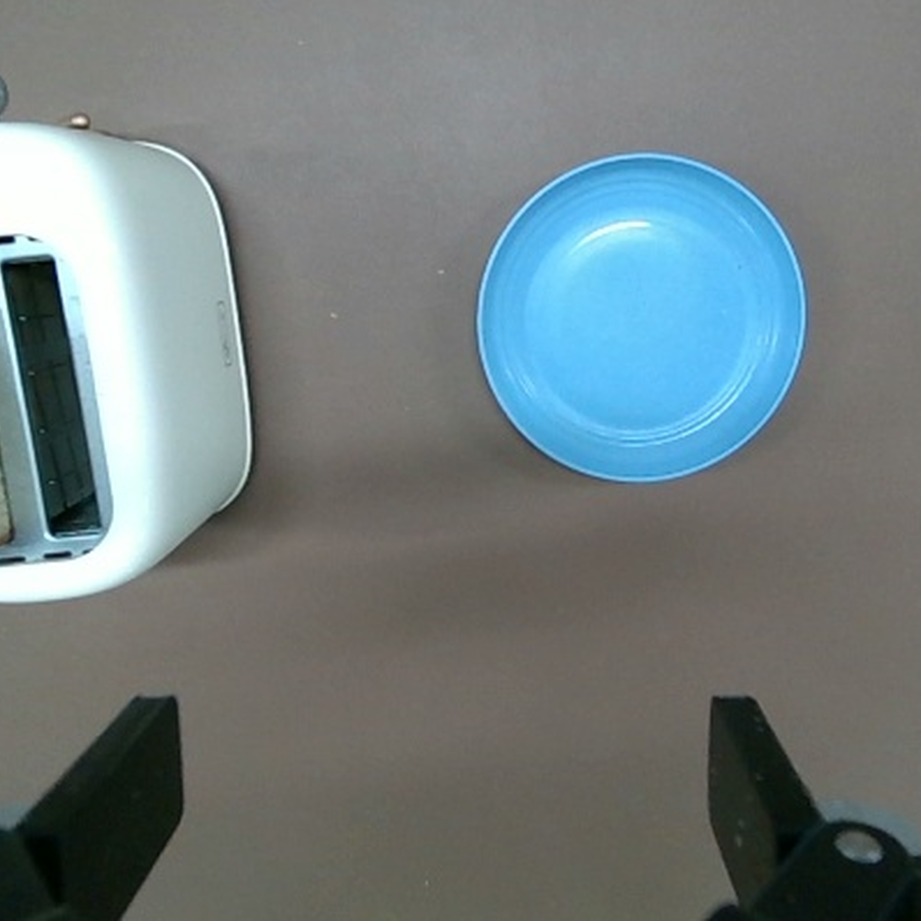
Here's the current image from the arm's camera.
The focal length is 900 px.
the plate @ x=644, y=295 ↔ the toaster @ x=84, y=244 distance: 31.7 cm
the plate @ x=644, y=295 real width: 19.8 cm
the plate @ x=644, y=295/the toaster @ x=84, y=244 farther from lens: The plate
